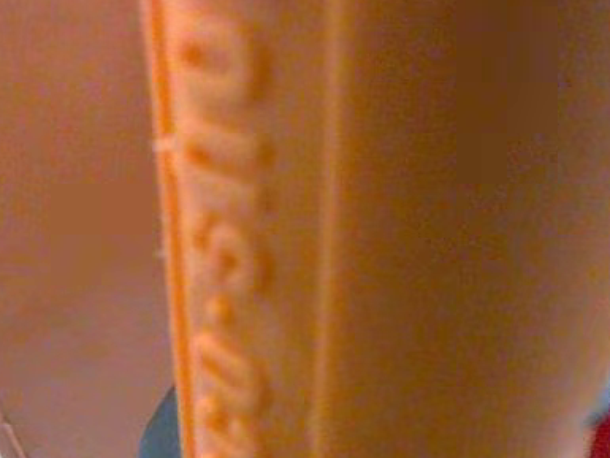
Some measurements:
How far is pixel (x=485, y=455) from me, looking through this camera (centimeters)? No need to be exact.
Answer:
5 cm
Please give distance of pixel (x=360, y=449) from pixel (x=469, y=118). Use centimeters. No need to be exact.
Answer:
3 cm
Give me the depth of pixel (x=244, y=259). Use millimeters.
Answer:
52 mm
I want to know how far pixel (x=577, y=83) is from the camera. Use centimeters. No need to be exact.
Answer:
4 cm
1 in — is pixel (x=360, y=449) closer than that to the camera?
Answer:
no
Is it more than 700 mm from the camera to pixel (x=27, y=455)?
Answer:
yes
